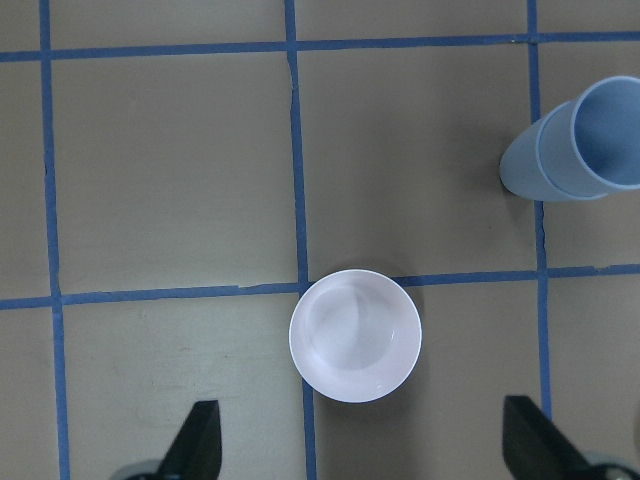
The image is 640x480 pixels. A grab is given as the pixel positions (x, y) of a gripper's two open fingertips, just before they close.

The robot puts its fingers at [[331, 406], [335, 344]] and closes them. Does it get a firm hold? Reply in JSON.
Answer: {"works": true}

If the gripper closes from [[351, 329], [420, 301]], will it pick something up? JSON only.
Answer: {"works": true}

